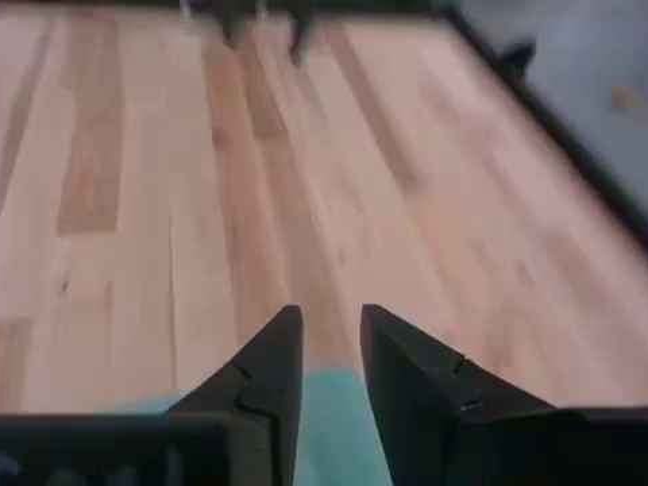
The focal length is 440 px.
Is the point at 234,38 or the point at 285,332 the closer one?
the point at 285,332

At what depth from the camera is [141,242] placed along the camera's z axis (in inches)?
13.40

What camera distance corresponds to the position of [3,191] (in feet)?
1.13

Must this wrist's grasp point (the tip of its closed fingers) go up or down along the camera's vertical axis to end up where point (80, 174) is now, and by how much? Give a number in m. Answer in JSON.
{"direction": "up", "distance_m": 0.080}

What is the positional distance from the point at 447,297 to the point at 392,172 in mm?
151

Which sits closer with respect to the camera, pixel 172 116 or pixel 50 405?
pixel 50 405

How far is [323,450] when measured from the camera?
0.27m

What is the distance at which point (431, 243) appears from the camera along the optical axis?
1.320ft

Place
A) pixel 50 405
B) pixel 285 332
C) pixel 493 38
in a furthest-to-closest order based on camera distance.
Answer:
pixel 493 38, pixel 50 405, pixel 285 332

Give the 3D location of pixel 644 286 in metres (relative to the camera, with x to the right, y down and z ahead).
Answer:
(0.291, 0.040, 0.421)

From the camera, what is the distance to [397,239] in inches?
15.66

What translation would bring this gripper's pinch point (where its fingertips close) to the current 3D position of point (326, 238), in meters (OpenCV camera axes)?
(-0.001, -0.023, 0.272)

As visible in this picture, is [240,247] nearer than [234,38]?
Yes

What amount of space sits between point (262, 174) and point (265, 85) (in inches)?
6.17

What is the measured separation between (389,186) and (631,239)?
24.9 centimetres

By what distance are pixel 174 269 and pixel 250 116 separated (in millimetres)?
215

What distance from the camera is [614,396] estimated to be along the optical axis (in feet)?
1.11

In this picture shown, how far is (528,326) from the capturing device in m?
0.36

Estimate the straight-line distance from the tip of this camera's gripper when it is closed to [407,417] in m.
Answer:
0.04

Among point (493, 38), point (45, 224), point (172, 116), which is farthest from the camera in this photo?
point (493, 38)

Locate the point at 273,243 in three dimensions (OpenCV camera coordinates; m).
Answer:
(-0.043, 0.001, 0.366)

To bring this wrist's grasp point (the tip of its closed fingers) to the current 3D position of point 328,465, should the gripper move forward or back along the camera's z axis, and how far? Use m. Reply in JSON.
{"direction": "forward", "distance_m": 0.155}

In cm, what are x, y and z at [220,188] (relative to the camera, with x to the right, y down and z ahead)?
(-9.5, -5.0, 39.6)

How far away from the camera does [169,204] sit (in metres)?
0.37

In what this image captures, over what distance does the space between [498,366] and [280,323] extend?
0.29 m

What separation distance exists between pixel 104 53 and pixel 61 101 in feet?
0.34

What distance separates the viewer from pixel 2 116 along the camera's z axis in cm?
40.0
